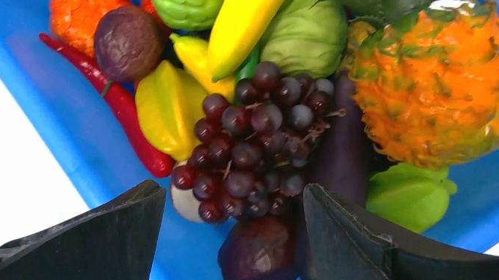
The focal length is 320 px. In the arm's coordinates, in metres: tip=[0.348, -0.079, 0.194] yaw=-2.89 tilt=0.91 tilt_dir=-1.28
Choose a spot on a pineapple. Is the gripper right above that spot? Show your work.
Pineapple: at (448, 87)
Going straight down, the gripper lands at: (239, 181)
Error right in the image ≈ 0.115 m
Error up in the image ≈ 0.054 m
Image right, in the arm's axes = (cos(yaw), sin(yaw)) = (cos(-2.89), sin(-2.89)) = (-0.969, -0.249)
Image up, in the arm's axes = (-sin(yaw), cos(yaw)) = (0.249, -0.969)
Move = error right · image right + error up · image up = 0.115 · (-0.969, -0.249) + 0.054 · (0.249, -0.969) = (-0.098, -0.081) m
Goal = tip + move = (0.348, -0.079) + (-0.098, -0.081) = (0.250, -0.160) m
Length of the move = √((-0.098)² + (-0.081)²) = 0.127 m
Lined up (within 0.02 m)? 0.127 ≥ 0.02, so no
